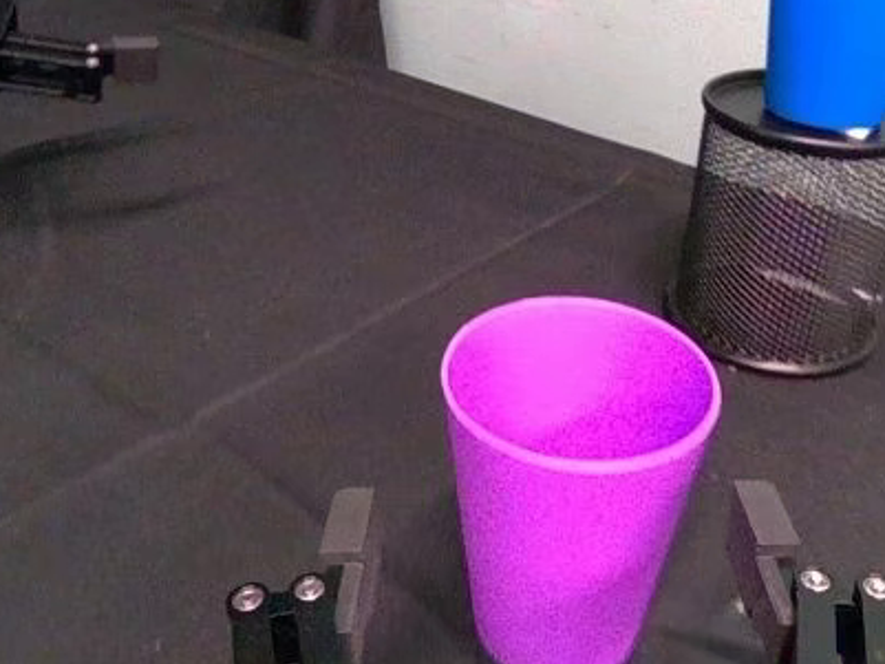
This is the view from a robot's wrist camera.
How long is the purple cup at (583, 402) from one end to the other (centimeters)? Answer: 9.4 cm.
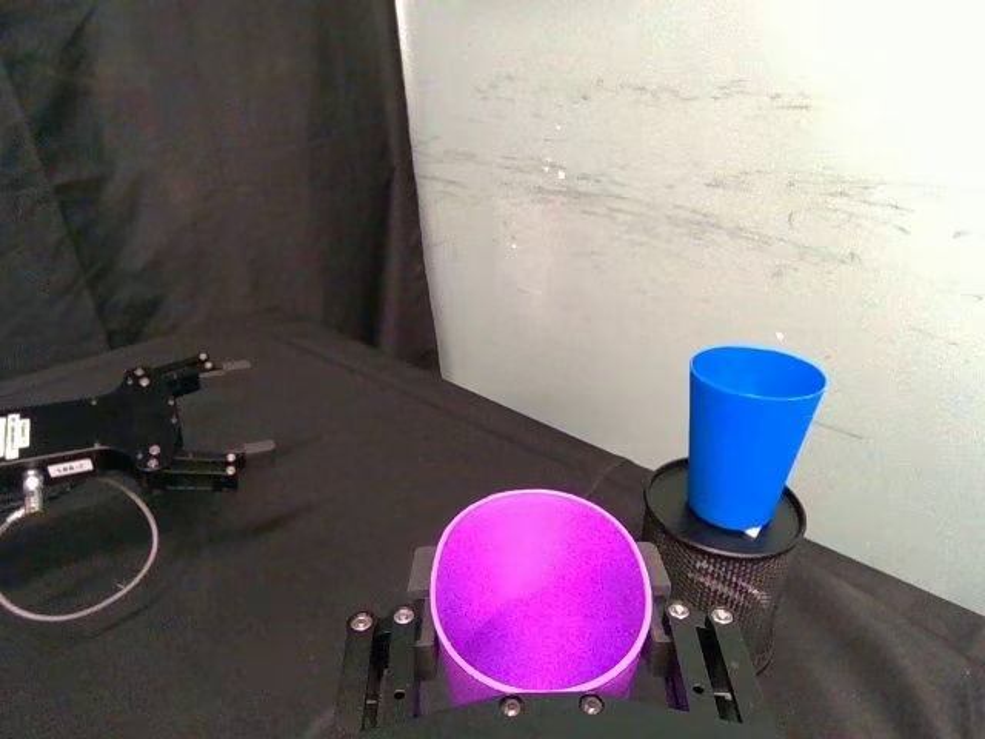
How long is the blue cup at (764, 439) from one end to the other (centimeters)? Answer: 9.4 cm.
